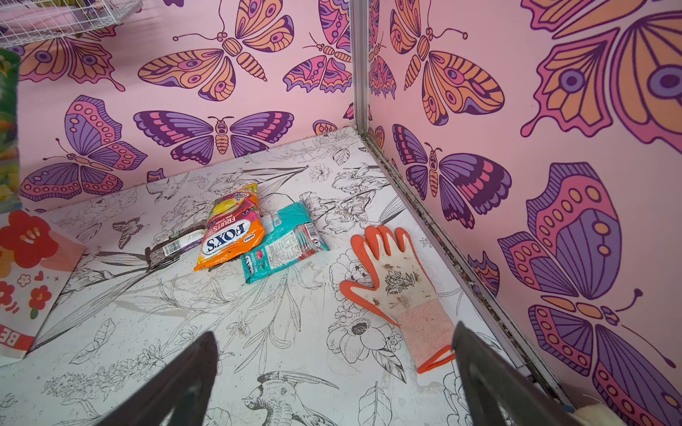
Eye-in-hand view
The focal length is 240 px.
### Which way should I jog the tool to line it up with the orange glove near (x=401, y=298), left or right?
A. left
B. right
B.

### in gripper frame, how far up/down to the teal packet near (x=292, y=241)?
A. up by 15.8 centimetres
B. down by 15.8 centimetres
B.

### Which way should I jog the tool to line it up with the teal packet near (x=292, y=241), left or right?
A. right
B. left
B.

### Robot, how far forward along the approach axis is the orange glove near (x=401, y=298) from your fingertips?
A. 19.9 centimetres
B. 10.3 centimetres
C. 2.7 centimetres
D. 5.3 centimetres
A.

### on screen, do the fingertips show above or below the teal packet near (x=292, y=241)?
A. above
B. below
B.

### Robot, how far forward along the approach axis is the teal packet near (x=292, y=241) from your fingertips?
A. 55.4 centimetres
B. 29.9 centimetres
B.

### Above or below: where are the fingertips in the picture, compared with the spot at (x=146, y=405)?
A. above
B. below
A.

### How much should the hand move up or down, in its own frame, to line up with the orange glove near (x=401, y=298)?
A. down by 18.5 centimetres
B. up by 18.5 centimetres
A.

